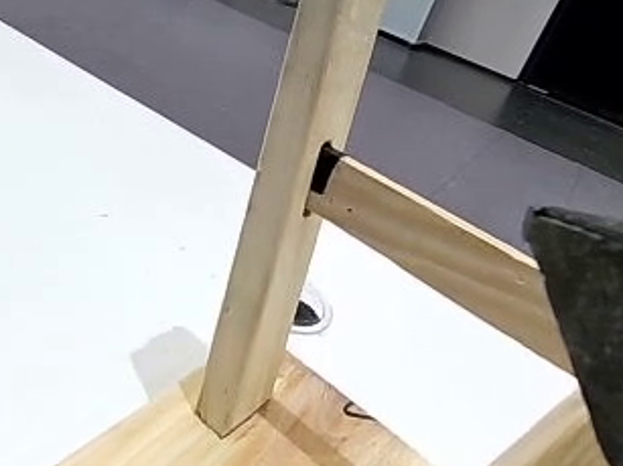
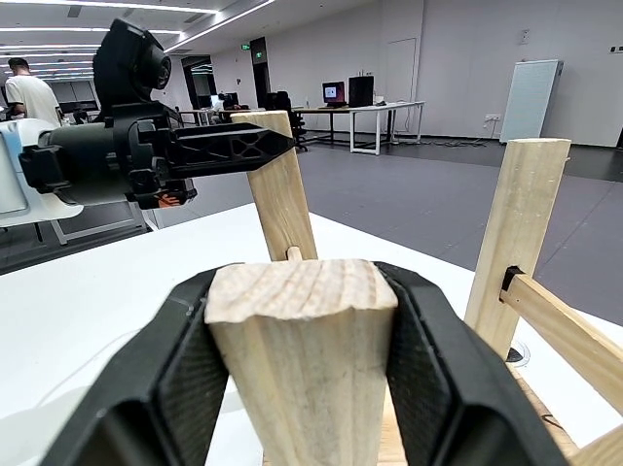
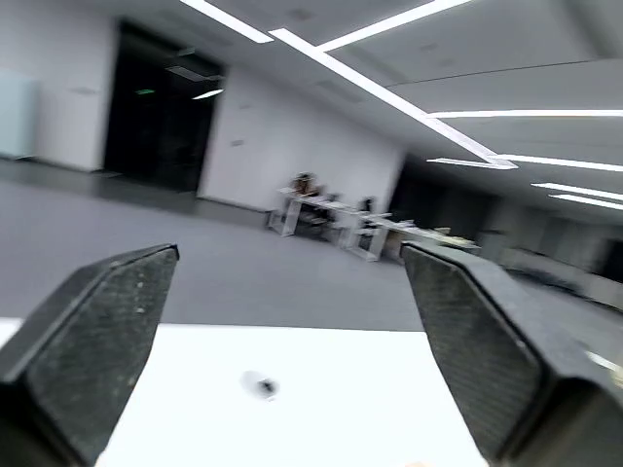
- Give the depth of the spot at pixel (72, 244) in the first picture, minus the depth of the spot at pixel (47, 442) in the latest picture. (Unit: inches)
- 11.2 in.
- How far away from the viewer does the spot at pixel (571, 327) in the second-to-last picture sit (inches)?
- Roughly 6.1 in.
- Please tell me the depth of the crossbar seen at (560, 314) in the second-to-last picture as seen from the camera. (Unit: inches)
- Roughly 6.4 in.
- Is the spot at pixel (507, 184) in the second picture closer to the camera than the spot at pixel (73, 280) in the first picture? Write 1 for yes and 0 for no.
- 1
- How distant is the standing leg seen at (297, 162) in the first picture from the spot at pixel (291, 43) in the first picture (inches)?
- Roughly 1.6 in.
